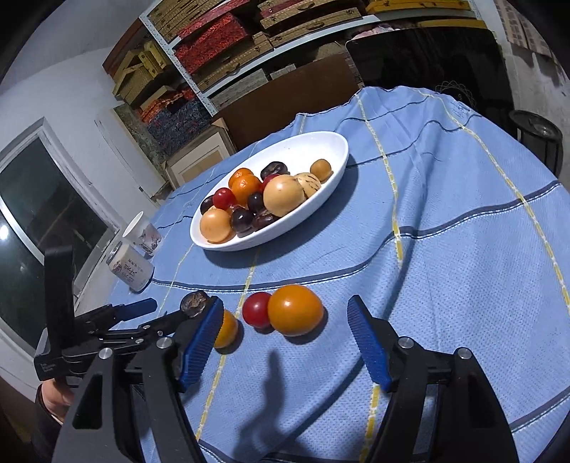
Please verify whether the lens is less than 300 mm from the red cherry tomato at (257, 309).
Yes
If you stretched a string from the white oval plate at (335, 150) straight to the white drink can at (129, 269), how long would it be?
397 mm
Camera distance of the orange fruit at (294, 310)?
139 mm
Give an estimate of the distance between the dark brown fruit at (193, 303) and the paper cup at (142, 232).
290 mm
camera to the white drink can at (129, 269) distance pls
322 mm
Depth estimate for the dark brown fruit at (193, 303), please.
210 mm
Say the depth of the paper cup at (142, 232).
392 mm
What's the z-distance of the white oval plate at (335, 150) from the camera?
284 mm
